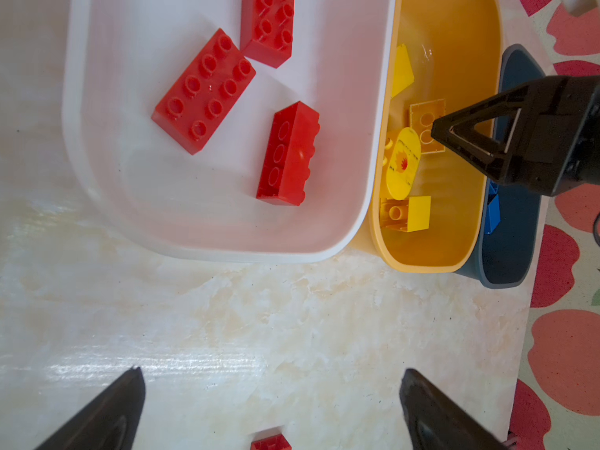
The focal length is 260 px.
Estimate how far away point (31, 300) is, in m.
0.141
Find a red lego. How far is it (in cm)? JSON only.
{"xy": [199, 100], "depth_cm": 15.8}
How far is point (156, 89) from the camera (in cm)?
16.1
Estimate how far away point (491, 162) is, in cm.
20.2
